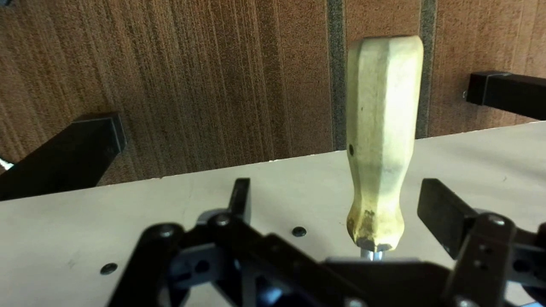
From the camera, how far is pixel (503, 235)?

10.9cm

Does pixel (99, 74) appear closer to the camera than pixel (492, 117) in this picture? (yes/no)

yes

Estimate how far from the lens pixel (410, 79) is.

14.4cm

